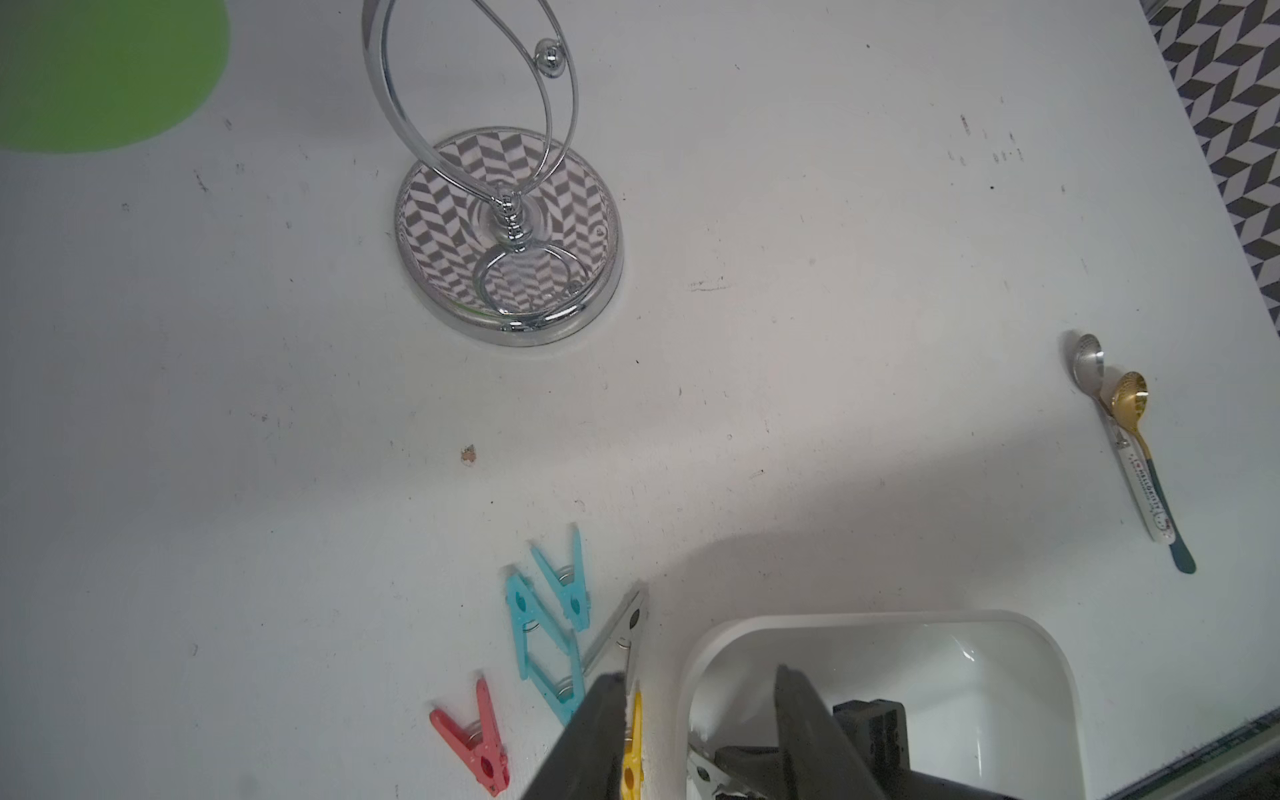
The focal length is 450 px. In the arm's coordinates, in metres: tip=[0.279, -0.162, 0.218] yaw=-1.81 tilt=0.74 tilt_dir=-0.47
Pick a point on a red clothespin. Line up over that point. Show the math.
Red clothespin: pixel (482, 754)
Where the gripper would land: (602, 584)
Offset right in the picture ≈ -0.066 m
Offset up in the picture ≈ -0.083 m
Picture right, in the arm's axes = (cos(yaw), sin(yaw)) = (cos(-1.81), sin(-1.81)) = (-0.237, -0.972)
Picture up, in the arm's axes = (-sin(yaw), cos(yaw)) = (0.972, -0.237)
Move = offset right * picture right + offset up * picture up = -0.066 * (-0.237, -0.972) + (-0.083) * (0.972, -0.237) = (-0.065, 0.084) m
Target = tip + move = (0.279, -0.162) + (-0.065, 0.084) = (0.214, -0.078) m
Length of the move = sqrt((-0.065)^2 + 0.084^2) = 0.106 m
Lined up already (within 0.02 m)? 0.106 >= 0.02, so no
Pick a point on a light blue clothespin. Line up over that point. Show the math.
Light blue clothespin: pixel (531, 615)
Where the gripper would land: (602, 584)
Offset right in the picture ≈ -0.043 m
Offset up in the picture ≈ -0.015 m
Picture right, in the arm's axes = (cos(yaw), sin(yaw)) = (cos(-1.81), sin(-1.81)) = (-0.237, -0.972)
Picture up, in the arm's axes = (-sin(yaw), cos(yaw)) = (0.972, -0.237)
Move = offset right * picture right + offset up * picture up = -0.043 * (-0.237, -0.972) + (-0.015) * (0.972, -0.237) = (-0.004, 0.045) m
Target = tip + move = (0.279, -0.162) + (-0.004, 0.045) = (0.275, -0.117) m
Length of the move = sqrt((-0.004)^2 + 0.045^2) = 0.045 m
Lined up already (within 0.02 m)? 0.045 >= 0.02, so no
